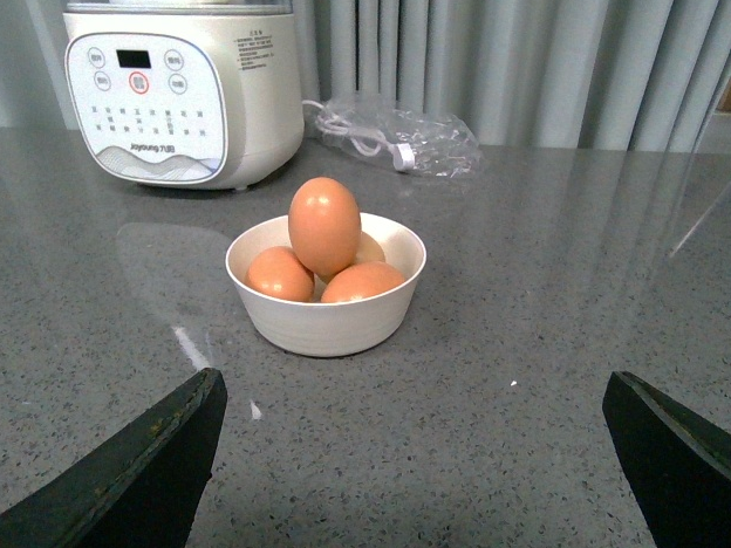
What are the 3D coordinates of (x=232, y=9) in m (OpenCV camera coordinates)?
(-0.116, -0.232, 0.408)

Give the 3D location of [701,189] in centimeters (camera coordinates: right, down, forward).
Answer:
(38.7, -9.8, 53.0)

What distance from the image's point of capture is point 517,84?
2.158 feet

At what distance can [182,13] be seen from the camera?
39.4 centimetres

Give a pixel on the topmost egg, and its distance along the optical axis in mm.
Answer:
(325, 225), 262 mm

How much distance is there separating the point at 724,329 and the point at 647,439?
0.899ft

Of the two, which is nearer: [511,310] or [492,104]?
[511,310]

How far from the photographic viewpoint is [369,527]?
0.182 metres

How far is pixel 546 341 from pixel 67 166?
23.56 inches

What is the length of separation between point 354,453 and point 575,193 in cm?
42.4

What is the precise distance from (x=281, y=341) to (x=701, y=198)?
495mm

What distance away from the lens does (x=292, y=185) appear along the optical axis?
20.78 inches

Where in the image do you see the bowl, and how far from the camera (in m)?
[327, 327], 0.247 m

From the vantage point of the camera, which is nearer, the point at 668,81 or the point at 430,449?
the point at 430,449

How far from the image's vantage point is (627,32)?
0.602 metres

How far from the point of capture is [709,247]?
39.8 cm

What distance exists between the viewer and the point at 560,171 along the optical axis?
1.918 feet

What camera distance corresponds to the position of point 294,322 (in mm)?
248

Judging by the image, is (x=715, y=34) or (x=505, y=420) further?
(x=715, y=34)
